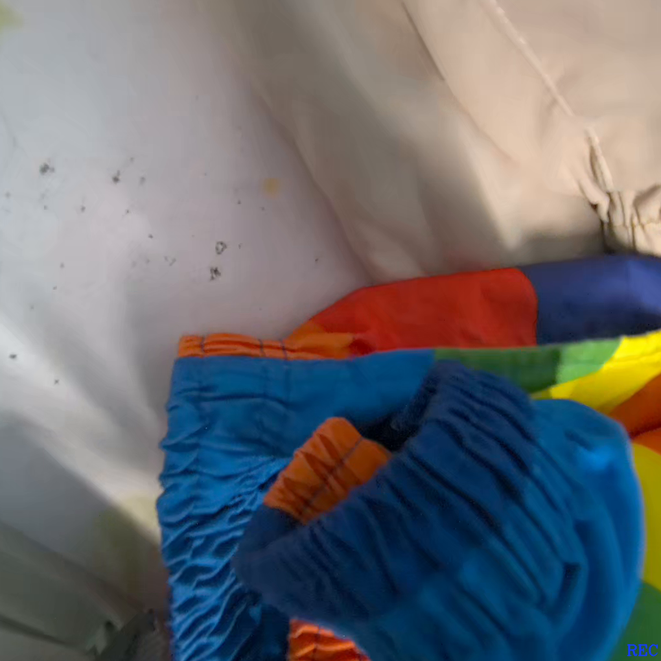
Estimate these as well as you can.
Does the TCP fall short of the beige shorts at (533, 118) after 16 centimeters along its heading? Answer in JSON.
{"estimate": false}
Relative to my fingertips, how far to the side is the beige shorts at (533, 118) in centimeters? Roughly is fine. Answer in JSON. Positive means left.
{"left_cm": -6}
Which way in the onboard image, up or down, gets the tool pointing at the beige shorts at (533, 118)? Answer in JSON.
{"estimate": "up"}
